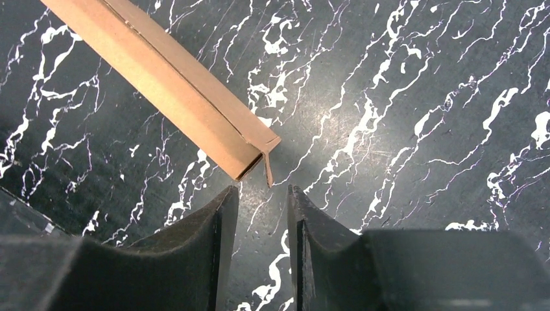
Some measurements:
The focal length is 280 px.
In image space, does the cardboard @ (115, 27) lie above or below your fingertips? The cardboard @ (115, 27) appears above the fingertips in the photo.
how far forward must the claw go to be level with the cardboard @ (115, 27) About 4.0 inches along the axis.
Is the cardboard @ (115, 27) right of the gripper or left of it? Going by the photo, left.
